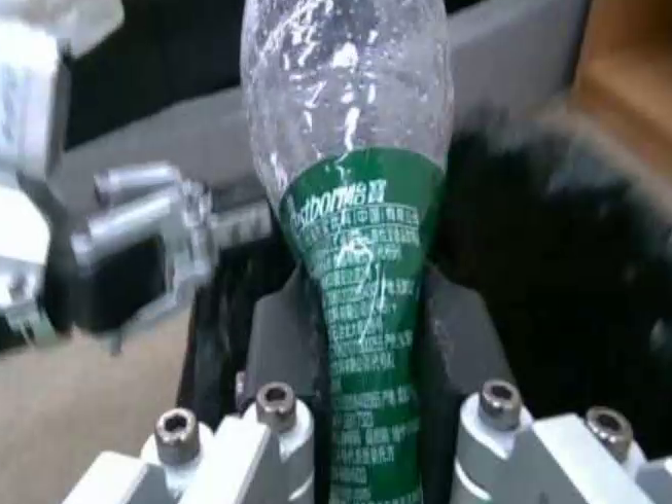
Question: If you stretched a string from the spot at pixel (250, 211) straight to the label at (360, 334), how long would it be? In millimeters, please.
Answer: About 162 millimeters.

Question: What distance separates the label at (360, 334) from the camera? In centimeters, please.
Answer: 10.5 centimeters.

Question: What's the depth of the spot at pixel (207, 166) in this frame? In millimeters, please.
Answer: Estimated at 734 millimeters.

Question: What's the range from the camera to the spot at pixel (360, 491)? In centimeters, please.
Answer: About 10.2 centimeters.

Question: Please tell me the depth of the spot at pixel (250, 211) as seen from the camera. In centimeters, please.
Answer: Depth: 25.7 centimeters.

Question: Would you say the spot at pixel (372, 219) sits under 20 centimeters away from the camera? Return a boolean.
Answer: true

